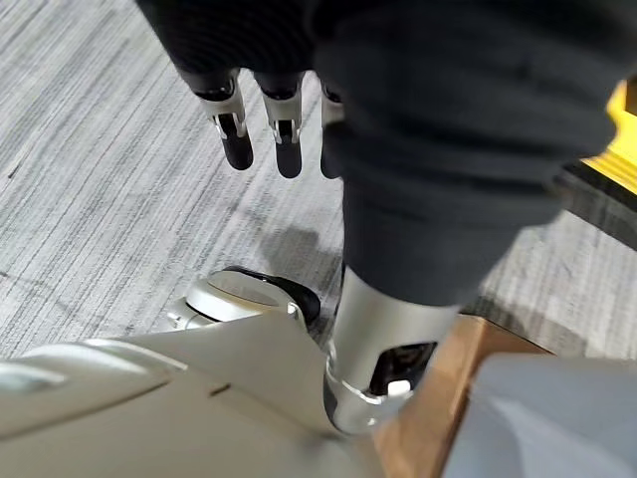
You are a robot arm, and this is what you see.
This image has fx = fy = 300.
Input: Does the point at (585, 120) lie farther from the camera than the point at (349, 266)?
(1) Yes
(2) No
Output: 2
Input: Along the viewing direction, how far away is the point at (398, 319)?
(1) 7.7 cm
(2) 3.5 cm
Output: 1
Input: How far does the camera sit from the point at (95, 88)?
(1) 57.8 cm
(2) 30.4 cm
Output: 1
